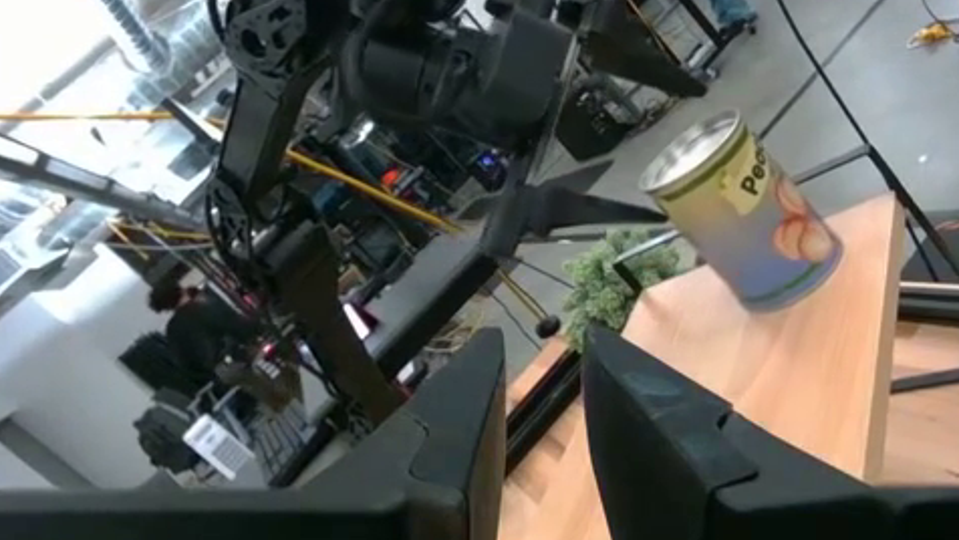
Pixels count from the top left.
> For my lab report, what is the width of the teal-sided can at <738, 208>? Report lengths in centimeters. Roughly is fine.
6
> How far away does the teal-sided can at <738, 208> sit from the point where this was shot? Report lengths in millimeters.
331
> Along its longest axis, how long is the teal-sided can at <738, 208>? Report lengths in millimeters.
111
